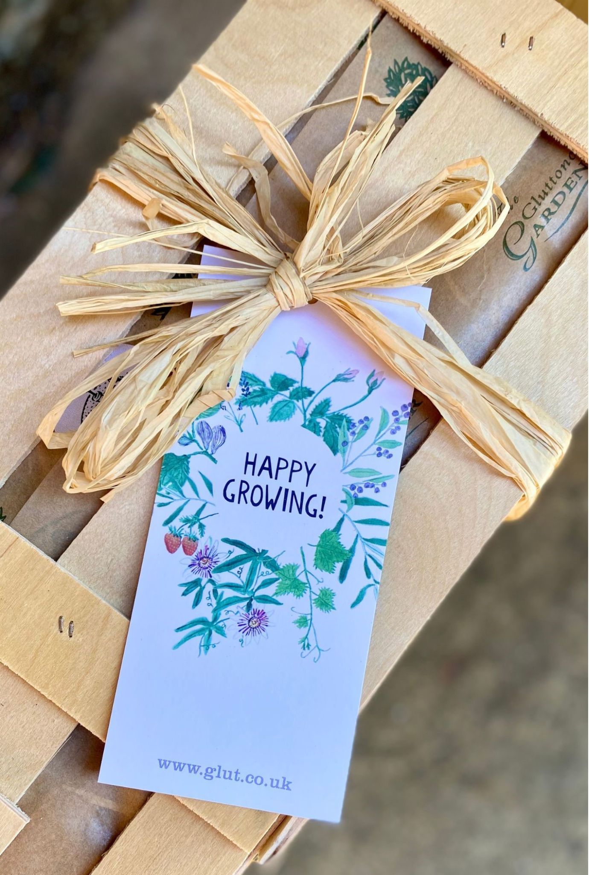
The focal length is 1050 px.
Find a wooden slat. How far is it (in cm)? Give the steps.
Location: (384, 190)
Endpoints: (127, 606), (470, 80)
Apparent size = sqrt((470 - 127)**2 + (606 - 80)**2) = 628 px
Actual size ~ 16.8 cm
Distance = focal length * actual size / apparent size = 1050 * 16.8 / 628 = 28.1 cm
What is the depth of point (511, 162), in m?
0.28
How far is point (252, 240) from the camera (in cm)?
27.3
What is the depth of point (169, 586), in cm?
26.6
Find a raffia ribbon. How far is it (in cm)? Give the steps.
Location: (279, 287)
Endpoints: (60, 304), (493, 234)
Apparent size = sqrt((493 - 60)**2 + (304 - 234)**2) = 439 px
Actual size ~ 11.2 cm
Distance = focal length * actual size / apparent size = 1050 * 11.2 / 439 = 26.8 cm
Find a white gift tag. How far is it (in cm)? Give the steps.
Location: (266, 576)
Endpoints: (205, 799), (383, 292)
Apparent size = sqrt((383 - 205)**2 + (799 - 292)**2) = 537 px
Actual size ~ 13.6 cm
Distance = focal length * actual size / apparent size = 1050 * 13.6 / 537 = 26.6 cm
